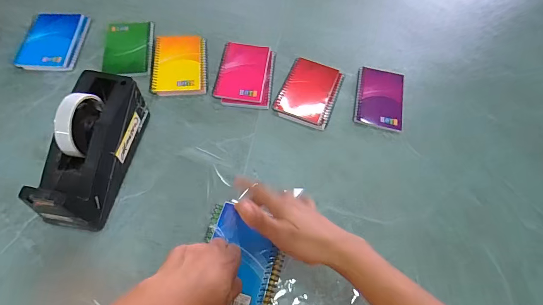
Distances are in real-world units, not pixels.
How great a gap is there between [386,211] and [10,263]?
513mm

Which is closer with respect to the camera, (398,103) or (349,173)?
(349,173)

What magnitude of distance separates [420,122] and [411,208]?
16.1 centimetres

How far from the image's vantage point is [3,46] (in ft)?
1.93

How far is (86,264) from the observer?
41.8 cm

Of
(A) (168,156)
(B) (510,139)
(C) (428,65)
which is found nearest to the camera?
(A) (168,156)

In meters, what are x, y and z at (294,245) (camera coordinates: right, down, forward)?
(0.022, 0.087, 0.299)

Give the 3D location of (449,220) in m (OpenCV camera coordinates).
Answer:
(0.266, 0.101, 0.474)

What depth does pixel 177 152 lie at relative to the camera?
49.8 centimetres

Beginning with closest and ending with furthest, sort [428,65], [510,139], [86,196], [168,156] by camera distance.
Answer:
1. [86,196]
2. [168,156]
3. [510,139]
4. [428,65]

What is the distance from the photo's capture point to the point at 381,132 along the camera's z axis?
1.786 feet

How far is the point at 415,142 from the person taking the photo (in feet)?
1.75

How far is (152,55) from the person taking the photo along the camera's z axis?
1.952 ft

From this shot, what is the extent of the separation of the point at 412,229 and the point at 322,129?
206 mm

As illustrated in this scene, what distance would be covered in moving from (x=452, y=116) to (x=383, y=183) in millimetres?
196

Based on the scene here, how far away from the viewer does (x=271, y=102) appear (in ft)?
1.82

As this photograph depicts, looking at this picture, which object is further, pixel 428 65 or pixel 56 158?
pixel 428 65

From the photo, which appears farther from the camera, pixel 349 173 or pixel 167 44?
pixel 167 44

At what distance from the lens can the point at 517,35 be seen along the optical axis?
2.313ft

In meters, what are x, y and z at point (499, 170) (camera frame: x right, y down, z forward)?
(0.368, 0.028, 0.514)

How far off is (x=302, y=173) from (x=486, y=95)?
1.308 ft

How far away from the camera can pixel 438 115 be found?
56.1cm

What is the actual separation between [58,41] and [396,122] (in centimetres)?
62.9
